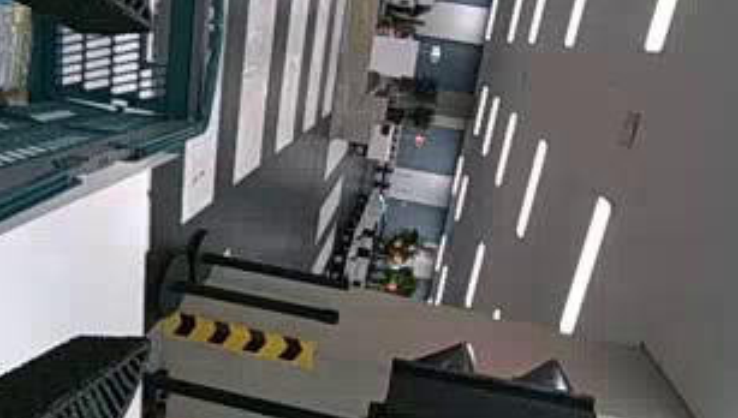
closer one? point (39, 111) / the crate near (68, 157)
1) point (39, 111)
2) the crate near (68, 157)
Answer: 2
how far away is the crate near (68, 157) from point (474, 303)
1) 1.08 metres
2) 2.19 metres
3) 8.99 metres
4) 4.44 metres
Answer: 3
How far from the camera would you say point (736, 378) is?
1) 4.94 metres
2) 2.41 metres
3) 20.78 metres
4) 10.13 metres
Answer: 2
Depth of point (325, 210) from the viewer?
1) 22.19 metres
2) 13.09 metres
3) 7.73 metres
4) 37.61 metres
Answer: 3
Would you say point (417, 210) sits under 30 metres away from the camera?
1) No
2) Yes
Answer: 2
dist point (534, 147) to point (736, 378)?
1) 8.71 metres
2) 4.92 metres
Answer: 2
